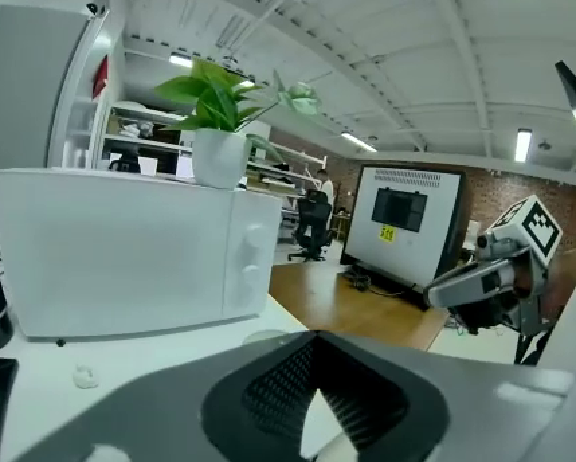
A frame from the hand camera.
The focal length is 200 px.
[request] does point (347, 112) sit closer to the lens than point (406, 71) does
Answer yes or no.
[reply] no
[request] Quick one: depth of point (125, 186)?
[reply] about 23 centimeters
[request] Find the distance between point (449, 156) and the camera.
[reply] about 329 centimeters
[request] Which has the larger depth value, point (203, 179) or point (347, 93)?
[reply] point (347, 93)
